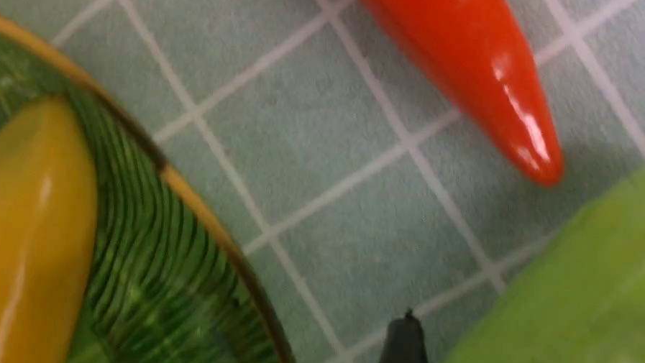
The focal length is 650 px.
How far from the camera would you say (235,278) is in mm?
176

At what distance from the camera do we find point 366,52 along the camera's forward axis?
0.177 meters

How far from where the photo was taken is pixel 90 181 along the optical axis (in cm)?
18.7

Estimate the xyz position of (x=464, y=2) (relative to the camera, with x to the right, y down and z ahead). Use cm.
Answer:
(3.1, -4.0, 14.5)

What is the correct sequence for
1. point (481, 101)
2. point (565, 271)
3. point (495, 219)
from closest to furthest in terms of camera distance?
point (565, 271), point (481, 101), point (495, 219)

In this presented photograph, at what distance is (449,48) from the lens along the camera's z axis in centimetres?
14.7

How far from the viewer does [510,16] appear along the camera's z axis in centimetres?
14.9

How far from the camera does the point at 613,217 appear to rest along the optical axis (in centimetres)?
12.6

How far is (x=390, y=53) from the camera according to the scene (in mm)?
175

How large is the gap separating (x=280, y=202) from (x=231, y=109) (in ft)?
0.099

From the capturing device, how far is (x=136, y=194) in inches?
7.47

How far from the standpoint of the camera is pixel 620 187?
13.2 cm

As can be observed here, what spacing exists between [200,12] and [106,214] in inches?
2.59

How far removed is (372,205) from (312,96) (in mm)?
35

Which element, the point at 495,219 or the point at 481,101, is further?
the point at 495,219

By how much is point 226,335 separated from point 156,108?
70mm

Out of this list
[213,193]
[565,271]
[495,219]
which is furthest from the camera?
[213,193]

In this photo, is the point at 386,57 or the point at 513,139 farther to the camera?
the point at 386,57

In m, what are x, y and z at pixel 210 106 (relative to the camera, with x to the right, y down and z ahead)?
(-0.032, -0.022, 0.192)

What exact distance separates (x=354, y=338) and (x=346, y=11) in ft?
0.301

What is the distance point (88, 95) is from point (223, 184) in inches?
1.69

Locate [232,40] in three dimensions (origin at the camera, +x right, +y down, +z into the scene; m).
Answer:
(-0.025, -0.040, 0.188)

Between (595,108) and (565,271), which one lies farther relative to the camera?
(595,108)
